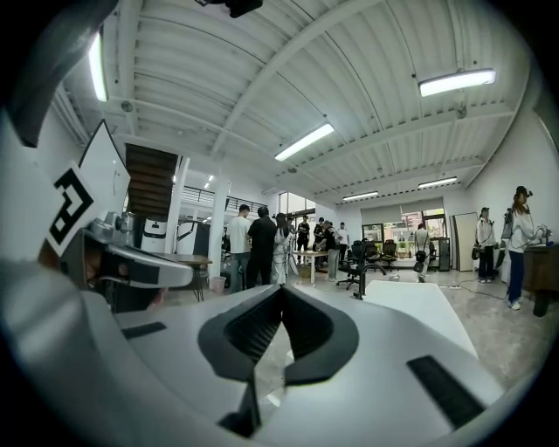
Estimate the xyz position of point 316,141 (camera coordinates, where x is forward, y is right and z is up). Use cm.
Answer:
(236.6, 71.3, 154.2)

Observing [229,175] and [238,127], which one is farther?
[229,175]

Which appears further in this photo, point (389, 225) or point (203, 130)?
point (389, 225)

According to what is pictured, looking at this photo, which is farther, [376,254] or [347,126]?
[376,254]

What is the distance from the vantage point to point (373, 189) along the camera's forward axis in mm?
4092

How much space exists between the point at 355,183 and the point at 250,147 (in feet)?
11.31

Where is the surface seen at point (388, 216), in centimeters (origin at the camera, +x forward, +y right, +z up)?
(421.6, 408.4, 8.4)

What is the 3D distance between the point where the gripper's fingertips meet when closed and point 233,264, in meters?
2.30

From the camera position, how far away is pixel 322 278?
361.5 centimetres

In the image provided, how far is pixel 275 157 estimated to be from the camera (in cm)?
244.0

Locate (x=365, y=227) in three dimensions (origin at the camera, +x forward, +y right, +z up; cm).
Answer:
(477.3, 340.1, -33.2)

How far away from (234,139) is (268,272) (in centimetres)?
262.7

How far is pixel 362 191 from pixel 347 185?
758 mm

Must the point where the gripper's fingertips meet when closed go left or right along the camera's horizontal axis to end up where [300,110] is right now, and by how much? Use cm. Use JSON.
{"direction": "right", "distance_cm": 31.7}

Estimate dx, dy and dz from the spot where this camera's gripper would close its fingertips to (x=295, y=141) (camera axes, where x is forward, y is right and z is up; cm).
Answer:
(192.0, 25.6, 135.3)

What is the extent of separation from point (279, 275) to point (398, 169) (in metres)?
4.08

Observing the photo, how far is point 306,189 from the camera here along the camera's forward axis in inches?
189.07

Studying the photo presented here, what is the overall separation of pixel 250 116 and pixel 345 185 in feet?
11.91

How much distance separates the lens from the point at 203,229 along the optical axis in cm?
283.6

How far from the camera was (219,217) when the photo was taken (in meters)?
2.65

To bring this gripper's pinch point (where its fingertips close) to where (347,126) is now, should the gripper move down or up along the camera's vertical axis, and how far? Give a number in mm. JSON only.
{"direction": "up", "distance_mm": 1671}

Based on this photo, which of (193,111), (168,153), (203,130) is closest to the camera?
(193,111)

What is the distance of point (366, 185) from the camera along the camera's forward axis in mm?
3727

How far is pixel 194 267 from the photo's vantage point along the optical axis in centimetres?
248.2

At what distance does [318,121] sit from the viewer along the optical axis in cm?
186.6

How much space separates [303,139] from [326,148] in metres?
0.91

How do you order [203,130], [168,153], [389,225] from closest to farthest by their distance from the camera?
1. [203,130]
2. [168,153]
3. [389,225]
